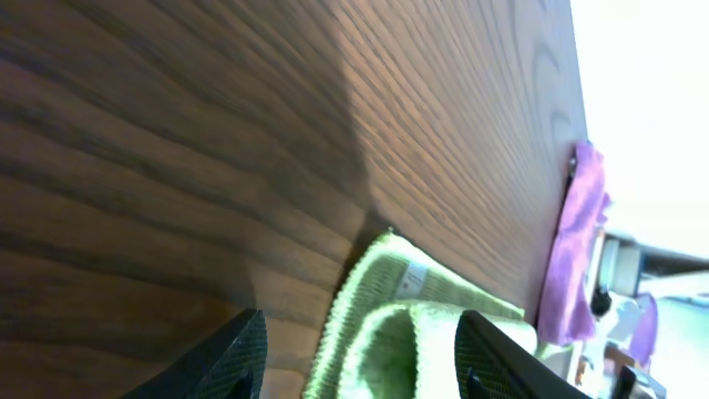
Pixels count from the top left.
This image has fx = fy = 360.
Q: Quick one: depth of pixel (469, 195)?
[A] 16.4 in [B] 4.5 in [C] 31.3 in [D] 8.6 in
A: [D]
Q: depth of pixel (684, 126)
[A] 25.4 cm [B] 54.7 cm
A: [B]
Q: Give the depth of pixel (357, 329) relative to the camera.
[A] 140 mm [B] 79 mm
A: [A]
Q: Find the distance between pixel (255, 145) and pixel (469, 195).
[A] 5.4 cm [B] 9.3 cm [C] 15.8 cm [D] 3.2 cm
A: [C]
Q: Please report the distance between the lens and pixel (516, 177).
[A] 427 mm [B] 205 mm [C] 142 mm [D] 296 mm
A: [D]
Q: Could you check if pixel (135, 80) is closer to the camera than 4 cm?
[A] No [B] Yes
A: [A]
